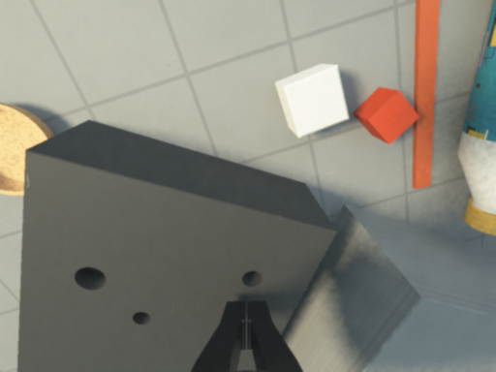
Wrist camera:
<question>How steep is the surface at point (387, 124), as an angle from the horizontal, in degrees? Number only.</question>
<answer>0</answer>
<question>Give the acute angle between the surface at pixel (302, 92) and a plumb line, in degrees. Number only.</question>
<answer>90</answer>
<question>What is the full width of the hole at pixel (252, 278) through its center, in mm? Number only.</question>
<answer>11</answer>
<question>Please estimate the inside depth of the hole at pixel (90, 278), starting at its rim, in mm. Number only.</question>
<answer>12</answer>
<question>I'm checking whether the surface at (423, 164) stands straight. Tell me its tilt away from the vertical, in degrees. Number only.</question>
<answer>90</answer>
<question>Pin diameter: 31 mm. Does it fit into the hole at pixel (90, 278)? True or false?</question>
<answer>false</answer>
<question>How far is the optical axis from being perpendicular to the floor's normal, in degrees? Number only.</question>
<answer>65</answer>
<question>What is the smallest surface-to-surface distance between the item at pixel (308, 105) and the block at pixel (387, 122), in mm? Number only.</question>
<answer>13</answer>
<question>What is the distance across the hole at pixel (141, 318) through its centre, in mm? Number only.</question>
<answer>10</answer>
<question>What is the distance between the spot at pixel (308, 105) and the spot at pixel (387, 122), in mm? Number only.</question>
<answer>49</answer>
